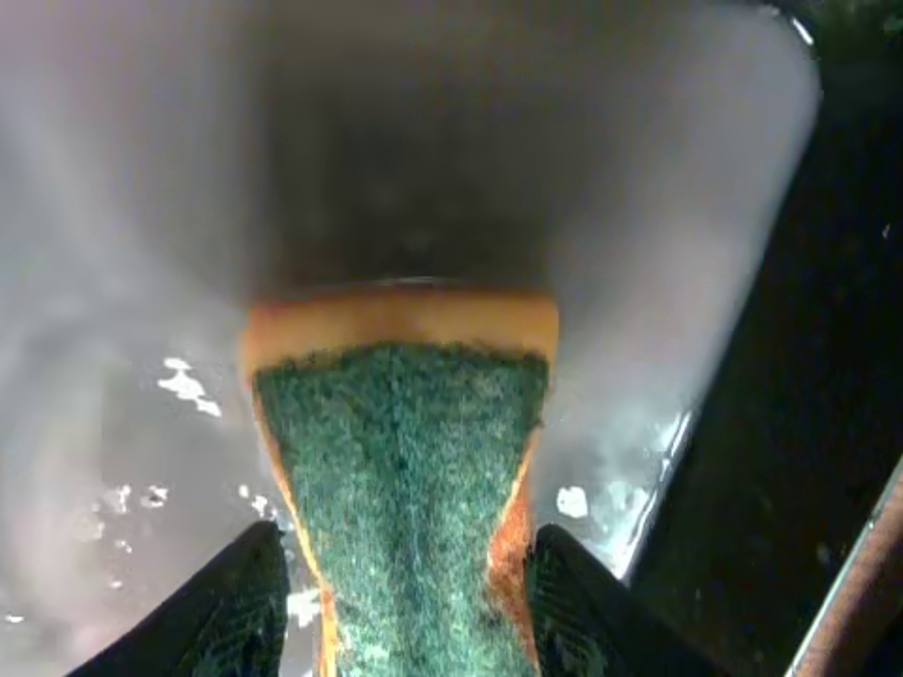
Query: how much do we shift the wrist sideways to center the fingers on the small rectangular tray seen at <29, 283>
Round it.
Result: Left 7cm.
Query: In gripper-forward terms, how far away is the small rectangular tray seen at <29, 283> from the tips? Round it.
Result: 4cm.
